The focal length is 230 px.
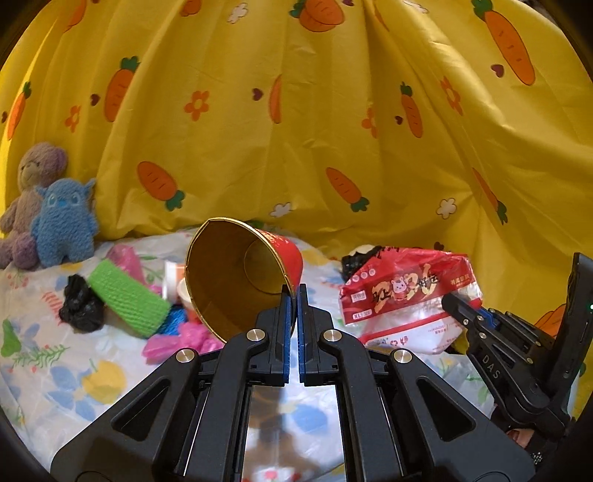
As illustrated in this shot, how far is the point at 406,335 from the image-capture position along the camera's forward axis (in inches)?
7.40

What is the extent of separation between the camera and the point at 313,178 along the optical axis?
0.69m

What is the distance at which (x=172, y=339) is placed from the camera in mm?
218

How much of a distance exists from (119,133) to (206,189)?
0.27 meters

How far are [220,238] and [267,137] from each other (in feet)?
1.39

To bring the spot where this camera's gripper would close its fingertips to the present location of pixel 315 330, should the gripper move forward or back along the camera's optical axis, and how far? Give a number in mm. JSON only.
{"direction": "back", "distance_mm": 45}

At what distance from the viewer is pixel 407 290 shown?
20.1cm

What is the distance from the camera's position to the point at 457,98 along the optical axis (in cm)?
29.5

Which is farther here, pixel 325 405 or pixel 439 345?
pixel 325 405

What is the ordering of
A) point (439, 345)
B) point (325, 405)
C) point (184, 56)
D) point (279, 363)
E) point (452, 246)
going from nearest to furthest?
point (279, 363)
point (439, 345)
point (325, 405)
point (184, 56)
point (452, 246)

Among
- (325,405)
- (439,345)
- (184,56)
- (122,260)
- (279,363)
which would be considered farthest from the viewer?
(184,56)

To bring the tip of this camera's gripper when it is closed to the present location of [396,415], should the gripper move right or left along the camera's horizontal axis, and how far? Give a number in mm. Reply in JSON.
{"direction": "right", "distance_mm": 32}

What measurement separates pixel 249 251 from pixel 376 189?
1.825 ft

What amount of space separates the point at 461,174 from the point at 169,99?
81.8 centimetres

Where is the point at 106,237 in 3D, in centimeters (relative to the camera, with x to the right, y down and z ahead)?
(-46.7, 0.2, 41.8)

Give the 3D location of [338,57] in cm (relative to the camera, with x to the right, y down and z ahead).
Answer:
(12.3, -49.5, 47.3)

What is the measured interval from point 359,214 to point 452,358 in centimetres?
52.1

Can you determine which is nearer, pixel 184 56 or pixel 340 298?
pixel 340 298

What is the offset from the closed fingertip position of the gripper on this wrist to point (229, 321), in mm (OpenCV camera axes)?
(-42, 22, 8)

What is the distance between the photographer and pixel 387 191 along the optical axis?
641 mm

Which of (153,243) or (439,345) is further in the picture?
(153,243)

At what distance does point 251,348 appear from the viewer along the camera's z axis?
2.77 inches

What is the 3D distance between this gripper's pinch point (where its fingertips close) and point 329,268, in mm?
420

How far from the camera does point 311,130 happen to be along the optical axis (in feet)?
2.06

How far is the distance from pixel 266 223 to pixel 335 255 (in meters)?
0.29

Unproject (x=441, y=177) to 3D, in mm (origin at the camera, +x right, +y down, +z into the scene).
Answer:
(437, -173, 548)

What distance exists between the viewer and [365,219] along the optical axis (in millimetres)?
703
